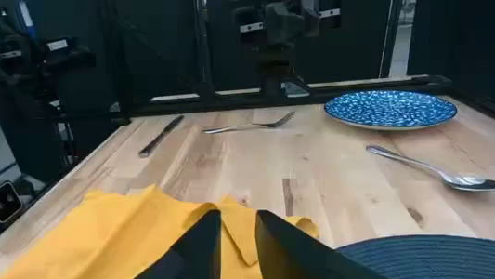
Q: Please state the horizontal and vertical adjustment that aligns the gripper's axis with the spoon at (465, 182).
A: right by 0.284 m / down by 0.078 m
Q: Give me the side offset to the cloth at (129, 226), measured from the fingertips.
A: left by 0.105 m
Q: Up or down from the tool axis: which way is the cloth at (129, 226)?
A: down
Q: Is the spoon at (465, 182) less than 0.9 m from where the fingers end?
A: yes
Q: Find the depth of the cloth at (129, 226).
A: roughly 0.350 m
